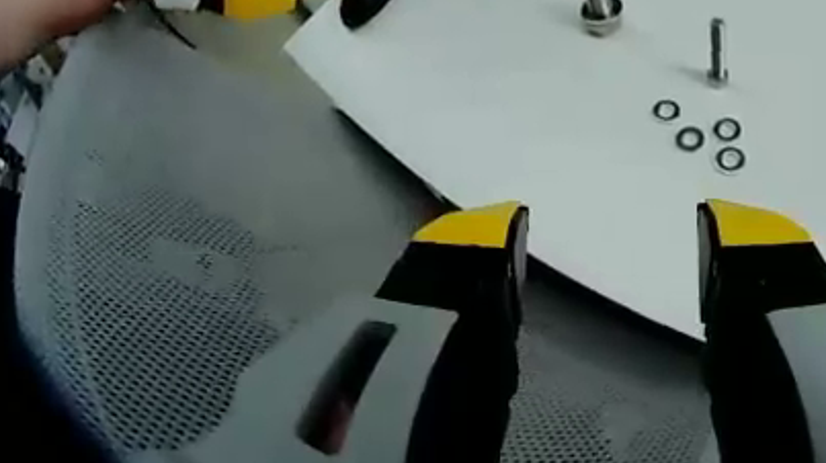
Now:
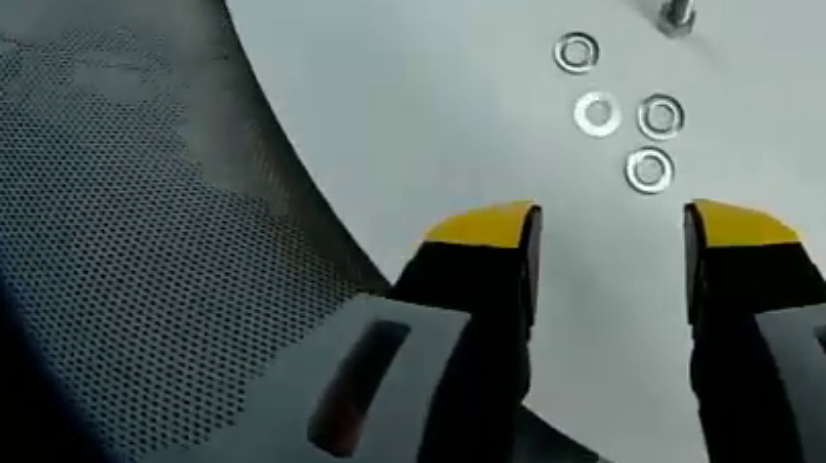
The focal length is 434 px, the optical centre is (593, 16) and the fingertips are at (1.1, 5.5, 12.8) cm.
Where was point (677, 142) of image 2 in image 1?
[743, 152]
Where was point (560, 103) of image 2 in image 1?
[665, 142]
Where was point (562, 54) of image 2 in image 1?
[657, 114]
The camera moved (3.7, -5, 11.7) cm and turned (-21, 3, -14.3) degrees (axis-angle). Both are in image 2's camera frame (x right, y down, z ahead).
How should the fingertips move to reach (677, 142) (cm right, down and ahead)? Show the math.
Same point in image 1: (743, 152)
Lens distortion: too large to triangulate
Estimated depth ≈ 17.0 cm
Right of the camera ≈ 3.4 cm
Down from the camera ≈ 5.2 cm
Offset = (right, down, depth) - fingertips = (3.4, 5.2, 17.0) - (1.1, 5.5, 12.8) = (2.3, -0.3, 4.2) cm
Would the fingertips close on that exact spot? no
